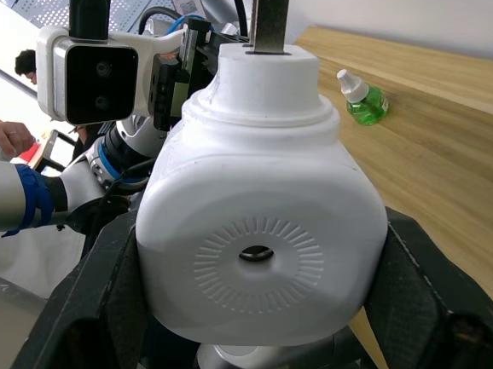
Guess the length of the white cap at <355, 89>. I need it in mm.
43 mm

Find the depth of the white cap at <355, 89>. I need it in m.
0.384 m

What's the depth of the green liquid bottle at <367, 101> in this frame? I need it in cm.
39.3 cm

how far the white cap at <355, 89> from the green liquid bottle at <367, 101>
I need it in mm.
23 mm

